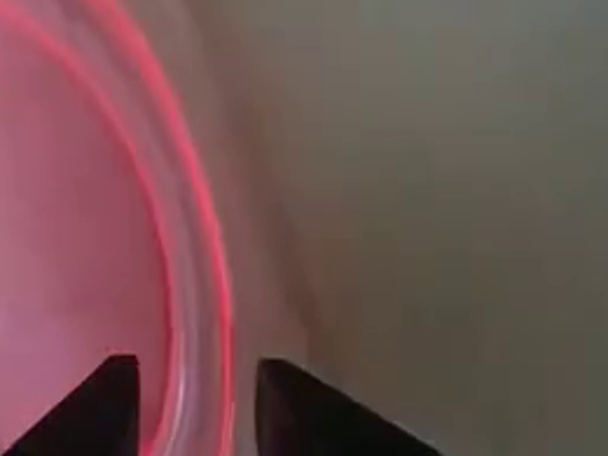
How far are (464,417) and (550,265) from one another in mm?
25

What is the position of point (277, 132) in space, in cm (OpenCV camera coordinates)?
(-0.5, -1.4, 11.8)

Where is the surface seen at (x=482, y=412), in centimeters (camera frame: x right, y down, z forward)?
(2.5, 2.6, 11.3)

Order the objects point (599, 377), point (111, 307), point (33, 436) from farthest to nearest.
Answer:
point (111, 307)
point (599, 377)
point (33, 436)

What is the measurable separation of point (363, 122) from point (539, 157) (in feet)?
0.076

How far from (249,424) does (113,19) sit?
0.072 m

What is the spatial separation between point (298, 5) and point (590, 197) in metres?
0.047

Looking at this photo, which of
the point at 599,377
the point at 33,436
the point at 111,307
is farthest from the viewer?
the point at 111,307

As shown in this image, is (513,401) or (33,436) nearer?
(33,436)

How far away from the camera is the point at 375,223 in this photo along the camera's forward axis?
0.115m

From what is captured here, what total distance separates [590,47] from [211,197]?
56mm

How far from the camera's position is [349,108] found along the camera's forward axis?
0.114m

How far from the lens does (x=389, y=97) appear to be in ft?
0.366

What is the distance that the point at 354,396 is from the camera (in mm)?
120

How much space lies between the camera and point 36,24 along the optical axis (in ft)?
0.428

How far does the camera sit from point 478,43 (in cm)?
10.6

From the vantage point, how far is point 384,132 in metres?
0.112

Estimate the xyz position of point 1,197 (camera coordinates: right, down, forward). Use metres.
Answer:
(-0.059, -0.006, 0.140)

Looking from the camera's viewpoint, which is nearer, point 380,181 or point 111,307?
point 380,181

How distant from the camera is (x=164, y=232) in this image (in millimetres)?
128

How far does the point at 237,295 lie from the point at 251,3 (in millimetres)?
46

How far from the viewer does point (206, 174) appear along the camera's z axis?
123 mm

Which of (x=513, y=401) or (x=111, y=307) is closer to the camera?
(x=513, y=401)
